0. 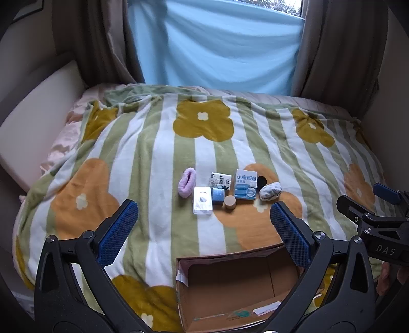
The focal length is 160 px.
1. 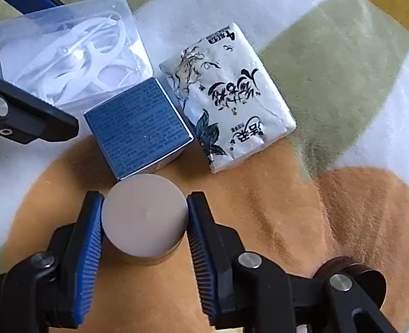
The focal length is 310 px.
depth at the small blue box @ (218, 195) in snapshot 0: 453 millimetres.
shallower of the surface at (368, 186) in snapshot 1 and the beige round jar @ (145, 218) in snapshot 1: The beige round jar @ (145, 218) in snapshot 1.
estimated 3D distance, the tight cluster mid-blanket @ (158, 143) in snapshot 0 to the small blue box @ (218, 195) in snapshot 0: 275 millimetres.
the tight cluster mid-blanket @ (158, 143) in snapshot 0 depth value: 536 millimetres.
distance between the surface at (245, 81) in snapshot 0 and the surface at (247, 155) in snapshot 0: 695 millimetres.
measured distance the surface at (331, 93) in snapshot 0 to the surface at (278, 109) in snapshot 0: 537 millimetres.
